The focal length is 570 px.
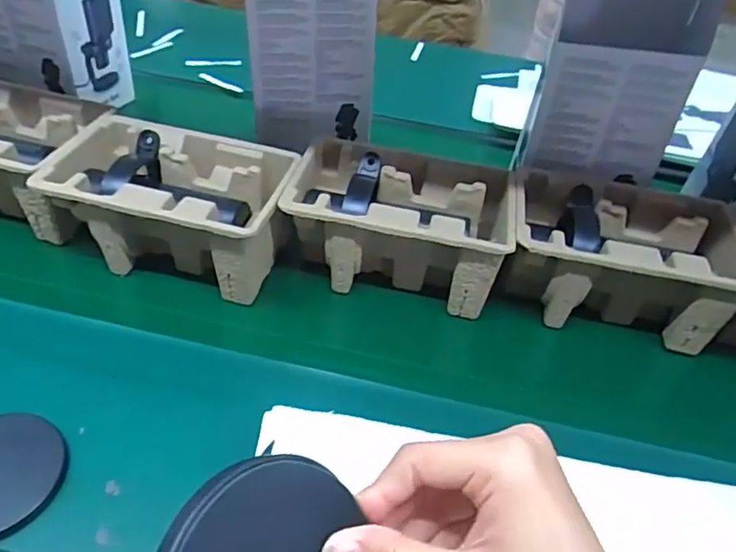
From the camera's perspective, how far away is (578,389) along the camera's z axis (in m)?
0.618

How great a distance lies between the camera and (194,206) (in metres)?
0.517

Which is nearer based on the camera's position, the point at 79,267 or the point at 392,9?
the point at 79,267

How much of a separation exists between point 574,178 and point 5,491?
581 millimetres

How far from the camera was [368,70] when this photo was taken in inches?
27.90

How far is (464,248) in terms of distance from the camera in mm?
535

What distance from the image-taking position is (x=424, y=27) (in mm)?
1756

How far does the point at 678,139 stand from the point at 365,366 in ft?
2.146

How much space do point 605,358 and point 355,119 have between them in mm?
422

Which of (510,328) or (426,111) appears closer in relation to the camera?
(510,328)

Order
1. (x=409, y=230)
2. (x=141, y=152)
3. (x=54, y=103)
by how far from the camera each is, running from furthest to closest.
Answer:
(x=54, y=103), (x=141, y=152), (x=409, y=230)

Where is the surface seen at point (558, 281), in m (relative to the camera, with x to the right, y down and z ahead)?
(0.185, 0.005, 0.552)

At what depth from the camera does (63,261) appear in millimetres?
625

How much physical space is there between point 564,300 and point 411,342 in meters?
0.165

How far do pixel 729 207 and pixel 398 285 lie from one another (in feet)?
1.192

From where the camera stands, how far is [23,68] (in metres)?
0.772

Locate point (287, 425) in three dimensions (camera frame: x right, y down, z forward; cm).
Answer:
(-6.1, 11.4, 43.3)

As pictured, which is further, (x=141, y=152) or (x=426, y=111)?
(x=426, y=111)

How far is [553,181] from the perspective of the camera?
24.23 inches

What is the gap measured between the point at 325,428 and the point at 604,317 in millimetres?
338

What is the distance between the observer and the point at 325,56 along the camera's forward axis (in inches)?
26.81

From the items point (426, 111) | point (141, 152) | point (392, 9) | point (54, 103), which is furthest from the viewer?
point (392, 9)

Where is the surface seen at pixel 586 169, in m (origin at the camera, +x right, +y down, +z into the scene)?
(0.251, -0.122, 0.653)
